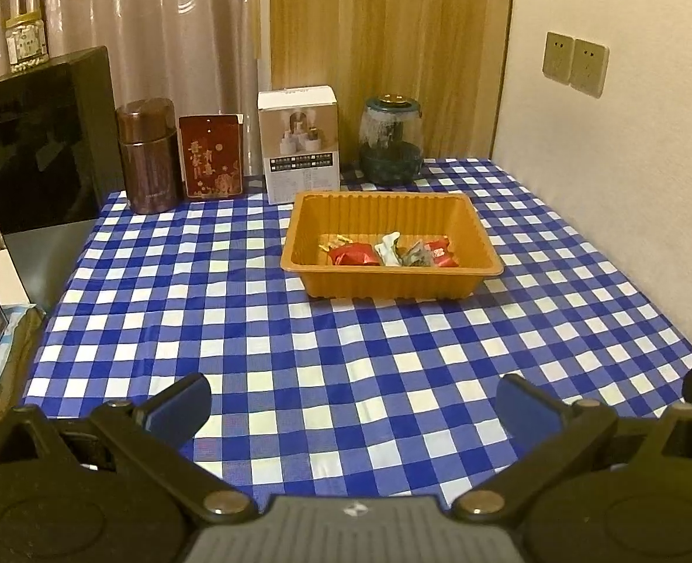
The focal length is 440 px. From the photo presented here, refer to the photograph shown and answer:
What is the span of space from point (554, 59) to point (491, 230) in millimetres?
362

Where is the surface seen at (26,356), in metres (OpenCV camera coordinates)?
(-0.814, 0.196, 0.882)

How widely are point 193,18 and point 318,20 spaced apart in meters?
0.919

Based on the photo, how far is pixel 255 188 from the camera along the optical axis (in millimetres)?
834

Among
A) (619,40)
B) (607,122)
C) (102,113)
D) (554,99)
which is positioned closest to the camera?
(619,40)

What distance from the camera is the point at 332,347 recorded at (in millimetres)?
505

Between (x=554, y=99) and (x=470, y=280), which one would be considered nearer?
(x=470, y=280)

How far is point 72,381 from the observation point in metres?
0.430

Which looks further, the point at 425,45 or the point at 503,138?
the point at 503,138

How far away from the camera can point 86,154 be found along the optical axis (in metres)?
0.819

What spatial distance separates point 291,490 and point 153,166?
0.595m

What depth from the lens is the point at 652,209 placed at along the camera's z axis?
536mm

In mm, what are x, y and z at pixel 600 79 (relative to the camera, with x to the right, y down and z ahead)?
(423, -335, 580)

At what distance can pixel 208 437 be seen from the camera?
397 mm

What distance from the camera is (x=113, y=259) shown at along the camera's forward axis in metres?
0.626

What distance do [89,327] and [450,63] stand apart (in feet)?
2.716

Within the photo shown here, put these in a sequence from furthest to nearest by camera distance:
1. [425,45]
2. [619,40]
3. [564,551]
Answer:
[425,45]
[619,40]
[564,551]

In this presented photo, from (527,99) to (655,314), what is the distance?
0.513 meters

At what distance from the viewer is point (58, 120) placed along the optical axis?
0.750 metres

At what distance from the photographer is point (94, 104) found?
0.841m

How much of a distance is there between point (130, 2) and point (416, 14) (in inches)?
45.69

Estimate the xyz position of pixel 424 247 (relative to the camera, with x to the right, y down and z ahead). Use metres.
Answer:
(0.113, -0.048, 0.619)

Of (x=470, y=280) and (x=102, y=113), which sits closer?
(x=470, y=280)
